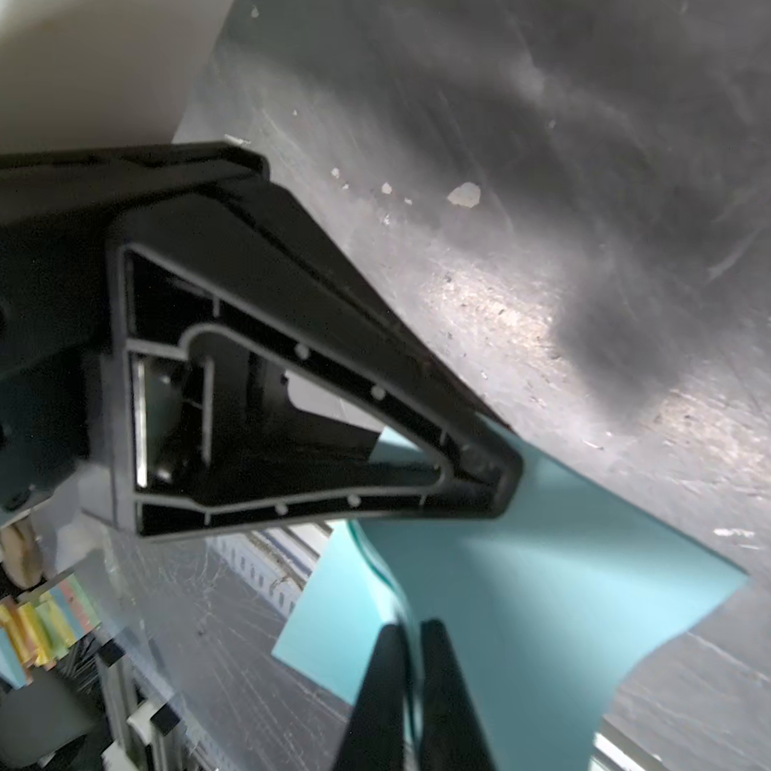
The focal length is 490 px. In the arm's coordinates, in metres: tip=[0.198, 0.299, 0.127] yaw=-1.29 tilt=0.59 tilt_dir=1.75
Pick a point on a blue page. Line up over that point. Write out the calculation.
Blue page: pixel (582, 571)
Where the gripper would land: (575, 406)
Offset right in the image ≈ 0.025 m
Offset up in the image ≈ 0.006 m, after correcting for the viewing angle (in raw pixels, the point is below the landing spot)
Image right, in the arm's axes = (cos(yaw), sin(yaw)) = (cos(-1.29), sin(-1.29)) = (0.277, -0.961)
Image up, in the arm's axes = (-sin(yaw), cos(yaw)) = (0.961, 0.277)
Move = offset right × image right + offset up × image up = 0.025 × (0.277, -0.961) + 0.006 × (0.961, 0.277) = (0.013, -0.022) m
Target = tip + move = (0.198, 0.299) + (0.013, -0.022) = (0.211, 0.277) m
Distance to move = √(0.013² + (-0.022)²) = 0.026 m
Lined up before moving (within 0.02 m)? 0.026 ≥ 0.02, so no
